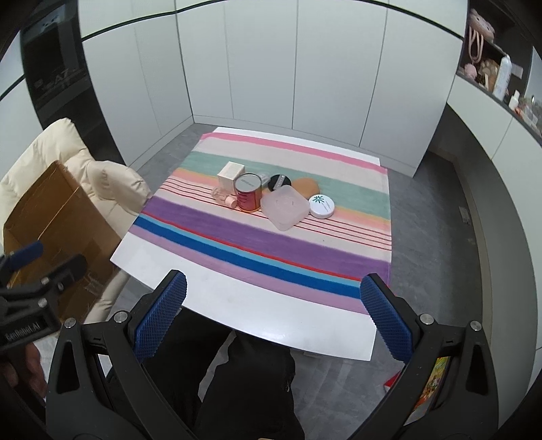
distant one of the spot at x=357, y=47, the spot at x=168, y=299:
The spot at x=357, y=47.
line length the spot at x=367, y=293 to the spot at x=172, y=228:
407 mm.
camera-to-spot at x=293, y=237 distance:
398 mm.
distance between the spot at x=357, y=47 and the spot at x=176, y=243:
1195 mm.
